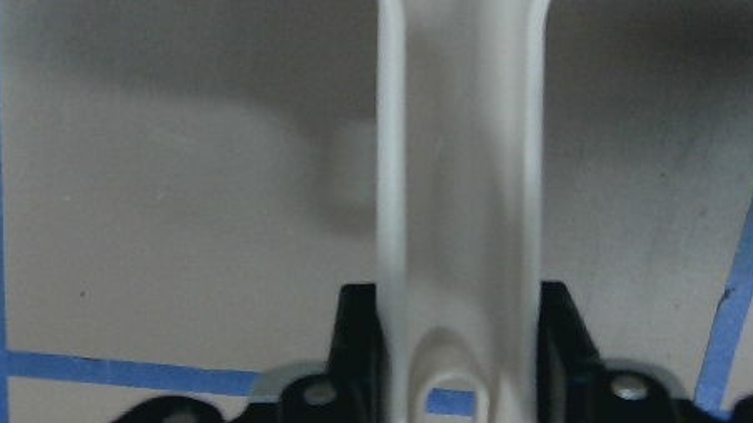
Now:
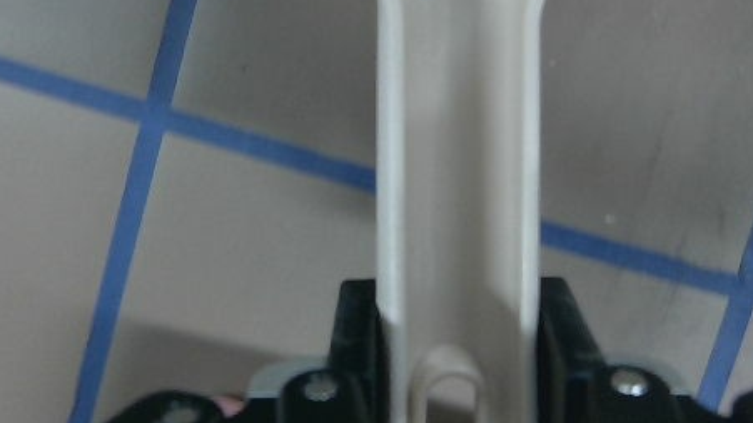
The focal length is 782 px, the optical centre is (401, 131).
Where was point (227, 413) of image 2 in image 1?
on the gripper
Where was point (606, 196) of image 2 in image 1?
hidden
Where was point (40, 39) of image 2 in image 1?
out of view
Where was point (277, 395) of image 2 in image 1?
on the gripper
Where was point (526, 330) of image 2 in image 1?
moved
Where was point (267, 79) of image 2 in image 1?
[109, 305]
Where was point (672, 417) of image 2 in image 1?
on the gripper
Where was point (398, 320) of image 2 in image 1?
moved
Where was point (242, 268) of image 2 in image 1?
out of view
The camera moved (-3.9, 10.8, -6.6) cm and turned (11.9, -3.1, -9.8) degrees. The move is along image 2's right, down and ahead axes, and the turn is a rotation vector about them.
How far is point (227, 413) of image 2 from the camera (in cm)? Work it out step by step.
Same point in image 1: it moves with the camera, so can't triangulate
Depth by eye ≈ 11.3 cm
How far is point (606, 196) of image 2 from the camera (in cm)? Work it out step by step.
Same point in image 1: hidden, so can't triangulate
Depth by eye ≈ 29.7 cm
